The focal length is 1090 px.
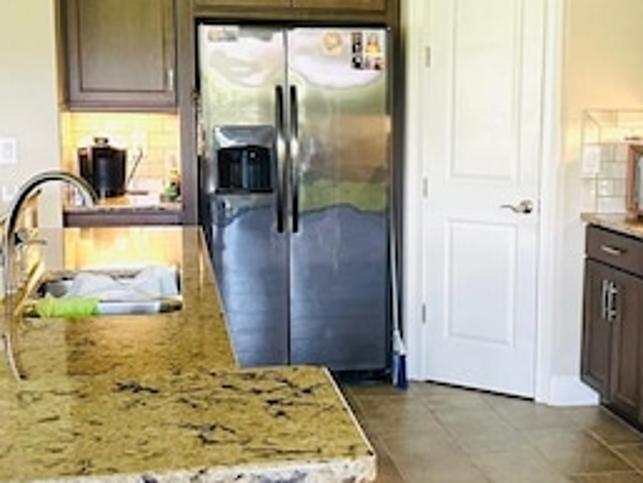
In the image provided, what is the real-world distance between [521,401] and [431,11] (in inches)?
74.2

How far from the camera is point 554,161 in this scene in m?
4.80

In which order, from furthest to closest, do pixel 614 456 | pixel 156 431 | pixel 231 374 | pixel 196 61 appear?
pixel 196 61
pixel 614 456
pixel 231 374
pixel 156 431

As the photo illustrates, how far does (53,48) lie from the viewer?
4.97m

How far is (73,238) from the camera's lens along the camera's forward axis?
3.98 meters

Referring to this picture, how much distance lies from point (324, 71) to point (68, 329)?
2856 millimetres

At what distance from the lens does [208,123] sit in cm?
514

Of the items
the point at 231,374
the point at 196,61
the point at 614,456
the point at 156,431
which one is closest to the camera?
the point at 156,431

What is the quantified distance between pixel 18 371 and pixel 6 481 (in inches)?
42.0

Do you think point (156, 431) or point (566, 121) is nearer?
point (156, 431)

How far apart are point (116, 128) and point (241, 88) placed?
922mm

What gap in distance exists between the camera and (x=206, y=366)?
2176mm

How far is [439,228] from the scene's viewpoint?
5.25m

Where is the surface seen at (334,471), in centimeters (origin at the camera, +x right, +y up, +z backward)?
(1, -25, -119)

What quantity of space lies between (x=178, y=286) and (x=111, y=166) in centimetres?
243

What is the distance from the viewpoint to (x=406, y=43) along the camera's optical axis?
17.3 feet

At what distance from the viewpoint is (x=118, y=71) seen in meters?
5.45

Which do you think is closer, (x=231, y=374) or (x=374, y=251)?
(x=231, y=374)

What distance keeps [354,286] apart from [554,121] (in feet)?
4.19

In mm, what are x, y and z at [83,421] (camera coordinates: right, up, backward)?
(-277, -212, -1297)

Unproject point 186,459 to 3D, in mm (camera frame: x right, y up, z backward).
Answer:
(-143, -233, -1176)

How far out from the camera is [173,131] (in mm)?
5767

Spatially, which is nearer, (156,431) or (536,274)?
(156,431)
